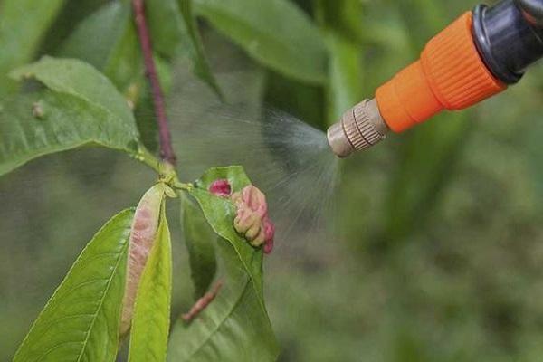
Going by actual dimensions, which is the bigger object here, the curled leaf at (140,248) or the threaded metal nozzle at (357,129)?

curled leaf

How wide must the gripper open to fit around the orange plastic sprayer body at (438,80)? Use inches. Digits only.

1.0

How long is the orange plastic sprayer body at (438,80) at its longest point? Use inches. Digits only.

1.7

